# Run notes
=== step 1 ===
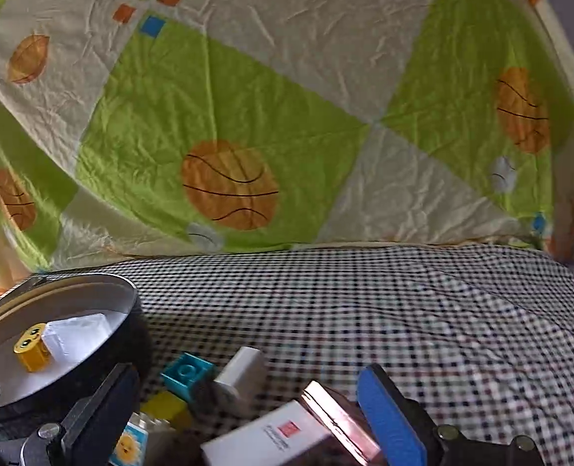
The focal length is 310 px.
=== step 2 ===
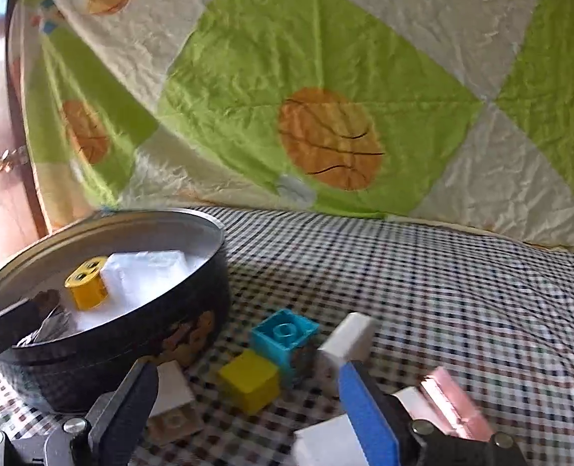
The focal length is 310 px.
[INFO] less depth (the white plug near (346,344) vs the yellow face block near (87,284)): The white plug
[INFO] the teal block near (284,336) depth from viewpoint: 0.183 metres
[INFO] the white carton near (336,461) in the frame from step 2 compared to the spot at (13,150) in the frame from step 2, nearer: The white carton near (336,461) in the frame from step 2
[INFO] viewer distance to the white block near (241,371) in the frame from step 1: 0.217 metres
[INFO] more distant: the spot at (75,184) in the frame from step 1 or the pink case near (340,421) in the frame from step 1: The spot at (75,184) in the frame from step 1
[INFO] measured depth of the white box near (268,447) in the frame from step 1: 0.158 metres
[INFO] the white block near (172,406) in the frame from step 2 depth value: 0.139 metres
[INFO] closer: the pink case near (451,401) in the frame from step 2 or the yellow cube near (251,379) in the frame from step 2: The pink case
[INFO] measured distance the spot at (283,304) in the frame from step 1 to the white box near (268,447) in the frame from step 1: 0.226 metres
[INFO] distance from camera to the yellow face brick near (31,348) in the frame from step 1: 0.240 metres
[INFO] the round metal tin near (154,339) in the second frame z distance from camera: 0.175 metres
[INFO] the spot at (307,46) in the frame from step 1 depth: 0.414 metres
